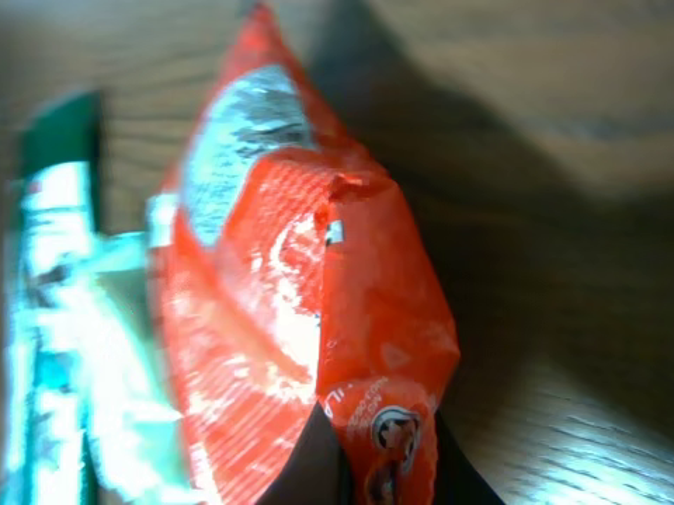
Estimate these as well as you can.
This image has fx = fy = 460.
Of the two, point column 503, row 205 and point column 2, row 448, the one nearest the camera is point column 503, row 205.
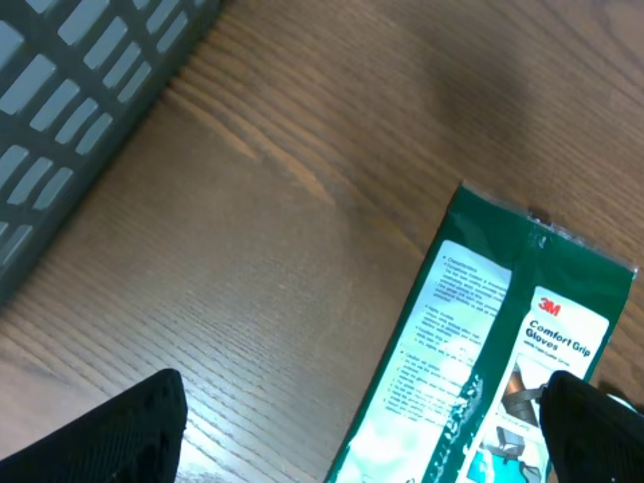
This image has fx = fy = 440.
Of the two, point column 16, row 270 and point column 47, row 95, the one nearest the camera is point column 47, row 95.
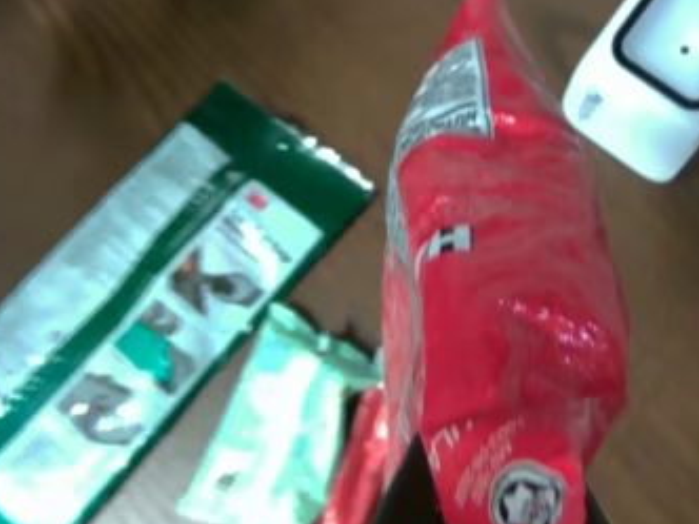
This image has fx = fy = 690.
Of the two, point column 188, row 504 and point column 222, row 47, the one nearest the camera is point column 188, row 504.
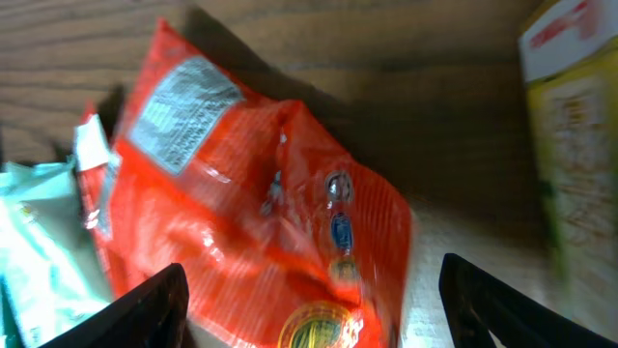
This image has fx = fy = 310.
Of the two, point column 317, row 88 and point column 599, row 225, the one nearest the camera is point column 599, row 225.
